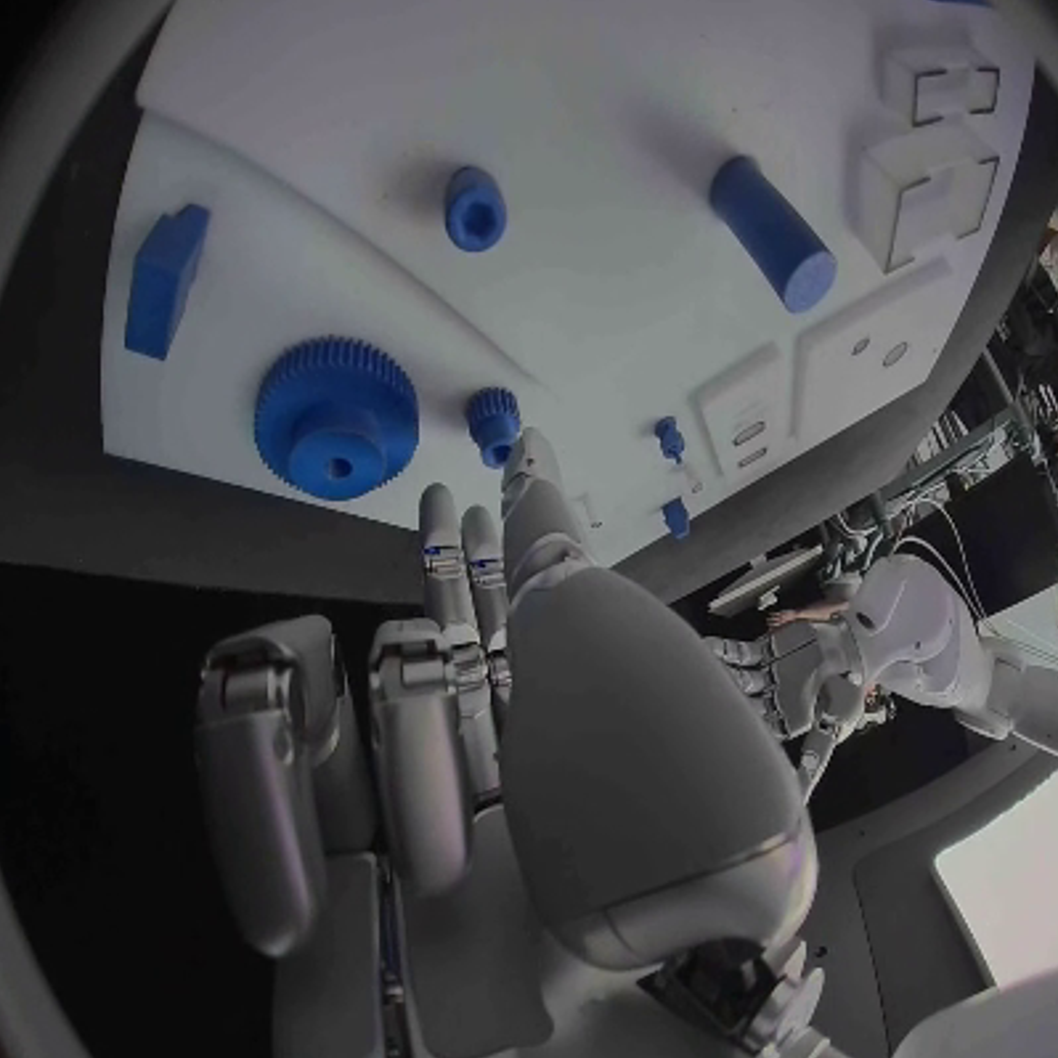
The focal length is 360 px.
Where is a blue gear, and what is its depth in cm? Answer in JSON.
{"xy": [340, 420], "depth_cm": 9.8}
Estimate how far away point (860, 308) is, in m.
0.14
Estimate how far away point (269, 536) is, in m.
0.15
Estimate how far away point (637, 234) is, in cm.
8.5
